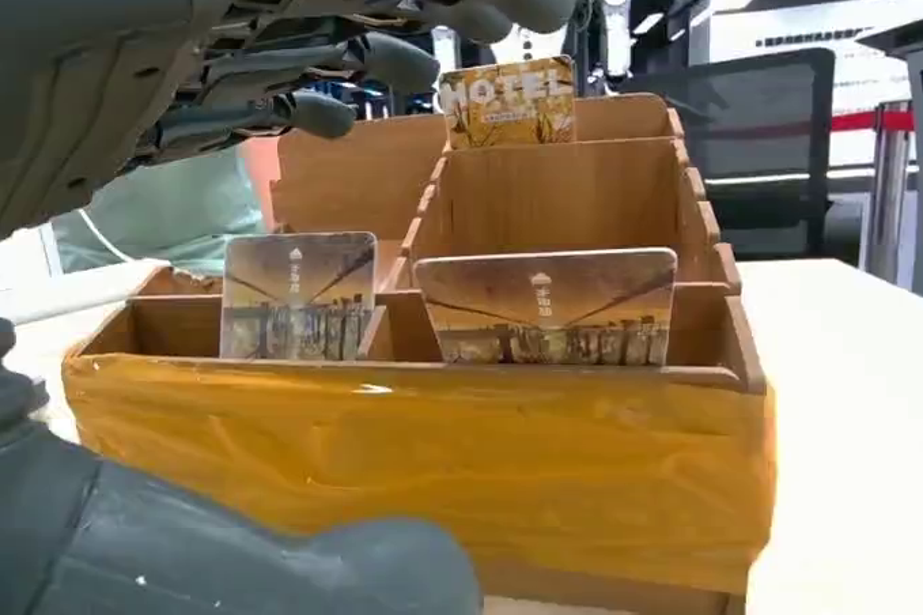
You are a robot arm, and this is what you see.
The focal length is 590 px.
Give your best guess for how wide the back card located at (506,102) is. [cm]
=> 3.5 cm
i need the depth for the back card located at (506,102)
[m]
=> 0.254 m
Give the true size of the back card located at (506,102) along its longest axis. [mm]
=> 57 mm
